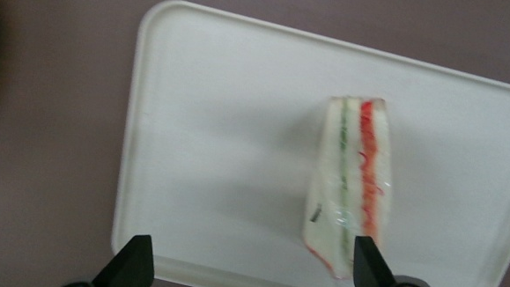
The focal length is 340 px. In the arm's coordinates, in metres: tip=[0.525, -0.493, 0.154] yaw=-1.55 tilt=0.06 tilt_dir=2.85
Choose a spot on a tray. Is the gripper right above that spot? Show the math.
Tray: pixel (231, 91)
Where the gripper would land: (270, 151)
Offset right in the image ≈ -0.033 m
Offset up in the image ≈ 0.055 m
Image right, in the arm's axes = (cos(yaw), sin(yaw)) = (cos(-1.55), sin(-1.55)) = (0.021, -1.000)
Image up, in the arm's axes = (-sin(yaw), cos(yaw)) = (1.000, 0.021)
Move = offset right · image right + offset up · image up = -0.033 · (0.021, -1.000) + 0.055 · (1.000, 0.021) = (0.054, 0.034) m
Goal = tip + move = (0.525, -0.493) + (0.054, 0.034) = (0.579, -0.459) m
Distance to move = √(0.054² + 0.034²) = 0.064 m
Lined up (within 0.02 m)? 0.064 ≥ 0.02, so no
